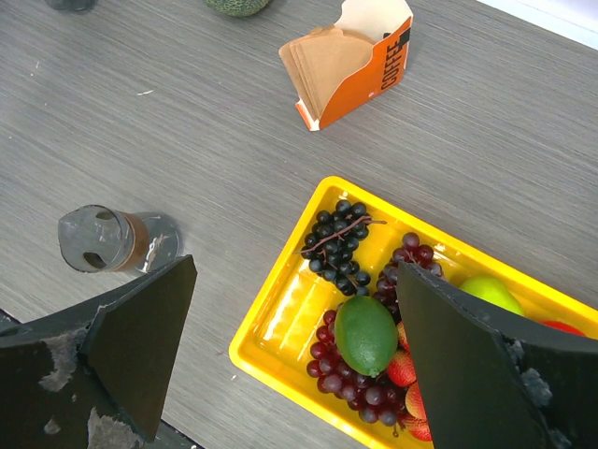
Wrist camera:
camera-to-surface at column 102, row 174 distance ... 526 mm
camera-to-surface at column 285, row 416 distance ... 463 mm
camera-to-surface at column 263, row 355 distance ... 451 mm
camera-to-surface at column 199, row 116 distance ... 521 mm
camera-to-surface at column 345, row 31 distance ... 423 mm
